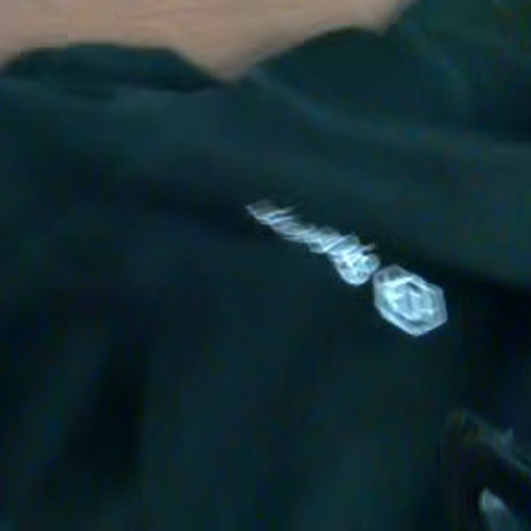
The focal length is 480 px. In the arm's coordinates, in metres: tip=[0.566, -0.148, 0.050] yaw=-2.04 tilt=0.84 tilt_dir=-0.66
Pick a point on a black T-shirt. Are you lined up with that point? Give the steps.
Black T-shirt: at (64, 300)
Where the gripper would land if lowered straight down: (170, 440)
Gap right in the picture ≈ -0.036 m
Gap up in the picture ≈ 0.041 m
Picture right, in the arm's axes = (cos(yaw), sin(yaw)) = (cos(-2.04), sin(-2.04)) = (-0.452, -0.892)
Picture up, in the arm's axes = (-sin(yaw), cos(yaw)) = (0.892, -0.452)
Move = gap right · picture right + gap up · picture up = -0.036 · (-0.452, -0.892) + 0.041 · (0.892, -0.452) = (0.053, 0.014) m
Goal = tip + move = (0.566, -0.148) + (0.053, 0.014) = (0.619, -0.134) m
Distance to move = √(0.053² + 0.014²) = 0.055 m
Lined up (within 0.02 m)? 0.055 ≥ 0.02, so no
